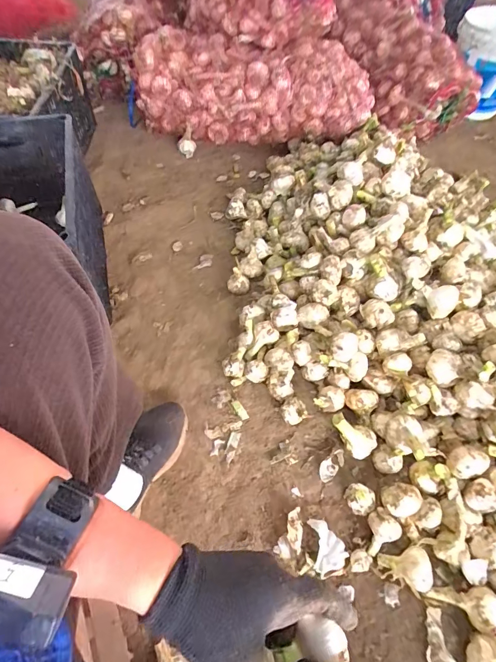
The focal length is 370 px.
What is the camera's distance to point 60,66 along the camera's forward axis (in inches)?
39.02

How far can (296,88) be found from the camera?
1.057m

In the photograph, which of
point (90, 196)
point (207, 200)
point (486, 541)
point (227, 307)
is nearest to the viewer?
point (486, 541)

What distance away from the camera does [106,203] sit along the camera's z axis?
103.3 centimetres

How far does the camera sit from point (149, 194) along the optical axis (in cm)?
101.4

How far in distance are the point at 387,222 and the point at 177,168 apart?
64.5cm

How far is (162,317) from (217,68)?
33.14 inches

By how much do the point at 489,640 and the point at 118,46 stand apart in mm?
1666

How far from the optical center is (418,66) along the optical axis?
3.809 feet

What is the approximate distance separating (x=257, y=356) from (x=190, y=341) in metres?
0.138

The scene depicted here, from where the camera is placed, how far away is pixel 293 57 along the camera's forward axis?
1.070 metres

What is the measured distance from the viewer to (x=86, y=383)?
0.342 metres

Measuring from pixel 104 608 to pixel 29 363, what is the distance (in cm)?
37.5

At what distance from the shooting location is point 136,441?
590 mm

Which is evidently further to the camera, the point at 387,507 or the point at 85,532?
the point at 387,507

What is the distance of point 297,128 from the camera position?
1131mm

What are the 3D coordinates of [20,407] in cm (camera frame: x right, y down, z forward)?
(-18.0, 6.1, 29.6)

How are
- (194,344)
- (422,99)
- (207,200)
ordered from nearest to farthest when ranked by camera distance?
(194,344)
(207,200)
(422,99)

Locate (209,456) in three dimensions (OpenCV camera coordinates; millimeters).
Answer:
(-66, 217, 647)

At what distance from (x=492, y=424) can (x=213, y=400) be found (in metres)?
0.457

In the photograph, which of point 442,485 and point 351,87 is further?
point 351,87

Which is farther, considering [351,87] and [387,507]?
[351,87]

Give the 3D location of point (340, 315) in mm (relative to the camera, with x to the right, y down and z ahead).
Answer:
(176, -29, 714)
